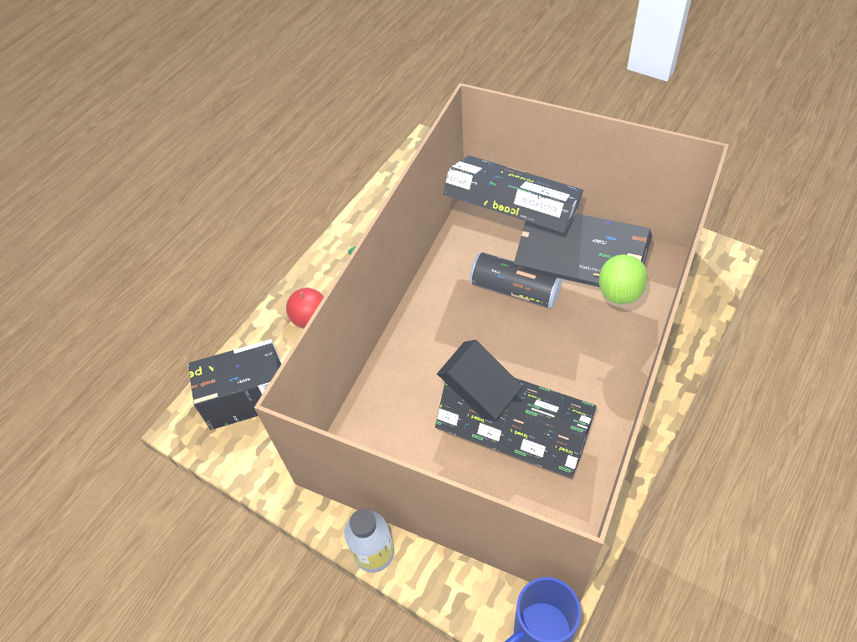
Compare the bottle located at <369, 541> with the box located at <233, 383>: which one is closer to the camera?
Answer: The bottle
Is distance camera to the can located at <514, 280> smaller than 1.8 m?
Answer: Yep
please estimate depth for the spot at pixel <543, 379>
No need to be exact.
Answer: 1.1 m
